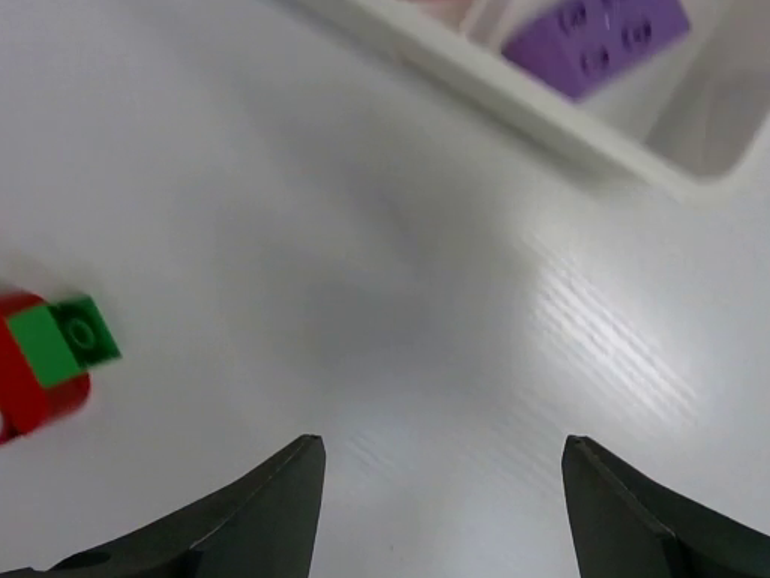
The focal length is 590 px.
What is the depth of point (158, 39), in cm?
24.4
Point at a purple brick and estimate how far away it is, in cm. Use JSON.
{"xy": [589, 38], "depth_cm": 20.0}
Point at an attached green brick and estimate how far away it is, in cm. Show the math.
Location: (78, 320)
Edge pixels: (69, 300), (100, 362)
Span in the image = √((100 - 69)² + (362 - 300)²) = 69 px
Actual span ≈ 3.0 cm
Distance from the camera = focal length × actual span / span in the image = 590 × 3.0 / 69 = 25.7 cm
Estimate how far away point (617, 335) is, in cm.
26.4
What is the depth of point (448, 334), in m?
0.267
